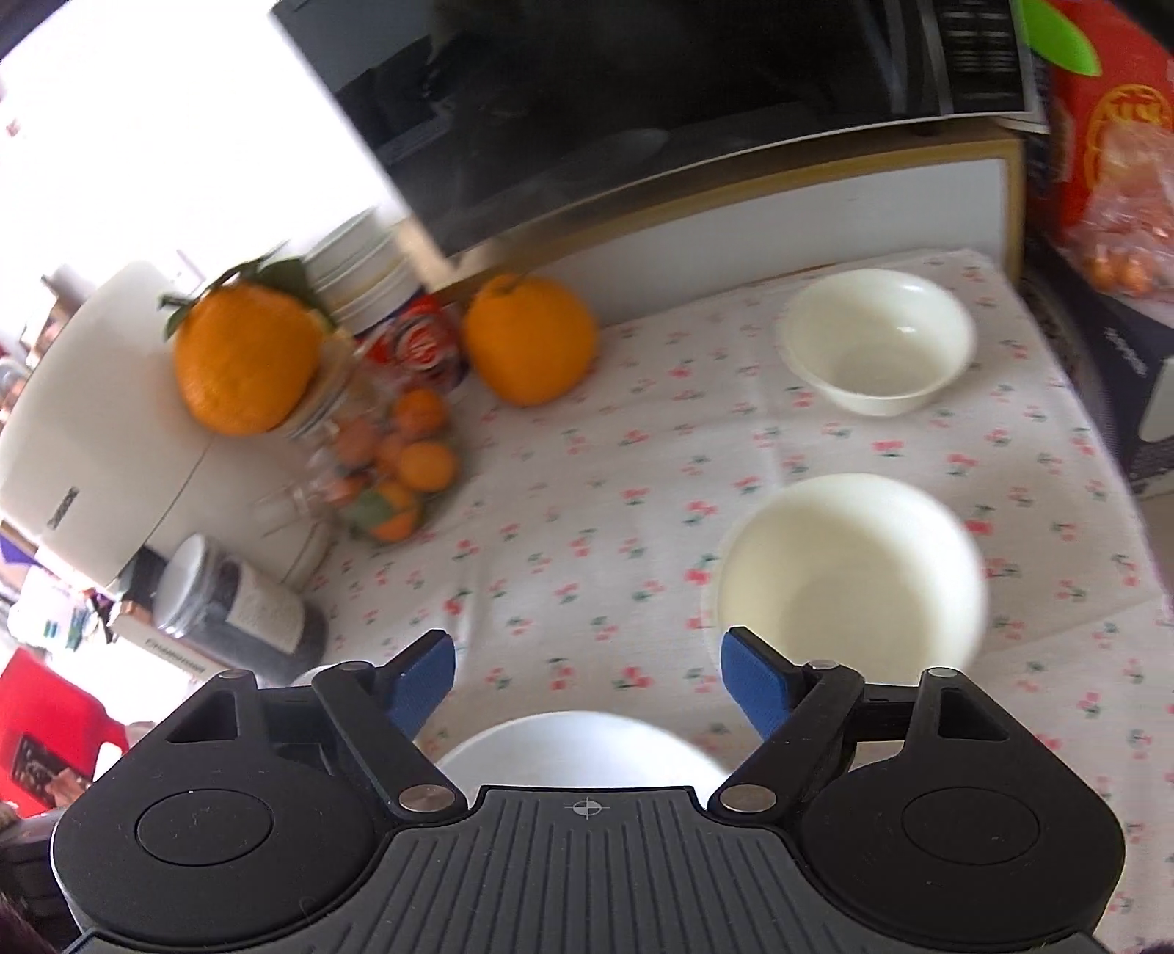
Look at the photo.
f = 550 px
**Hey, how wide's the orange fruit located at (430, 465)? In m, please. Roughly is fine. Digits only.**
0.04

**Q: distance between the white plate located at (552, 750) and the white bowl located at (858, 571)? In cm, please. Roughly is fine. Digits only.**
16

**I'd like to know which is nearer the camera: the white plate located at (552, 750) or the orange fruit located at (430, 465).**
white plate

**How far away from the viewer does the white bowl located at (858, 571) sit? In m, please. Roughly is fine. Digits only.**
0.24

